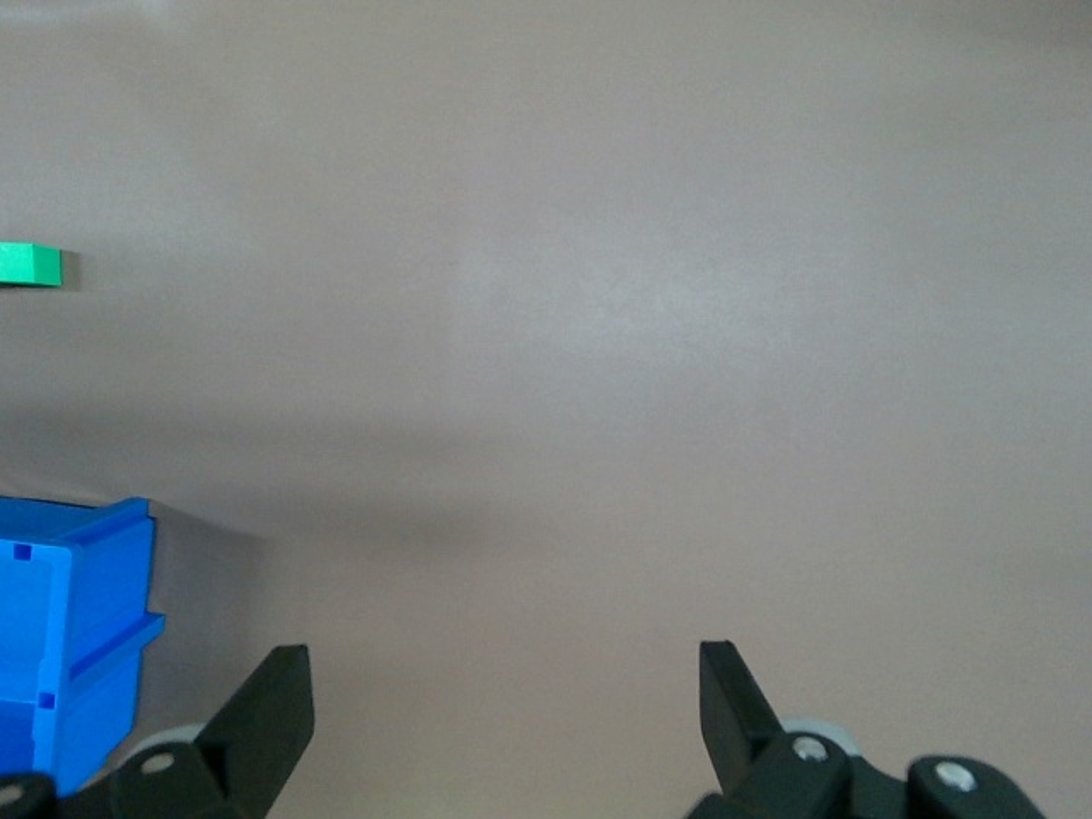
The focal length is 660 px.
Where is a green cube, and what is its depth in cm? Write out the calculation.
Location: (31, 263)
Edges: (31, 243), (31, 287)
Size in the image = 287 - 243 = 44 px
Physical size ≈ 4.0 cm
Distance from the camera = focal length * physical size / size in the image = 660 * 4.0 / 44 = 60.0 cm
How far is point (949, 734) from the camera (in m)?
0.682
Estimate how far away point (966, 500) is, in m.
0.662
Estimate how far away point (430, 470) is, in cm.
65.2
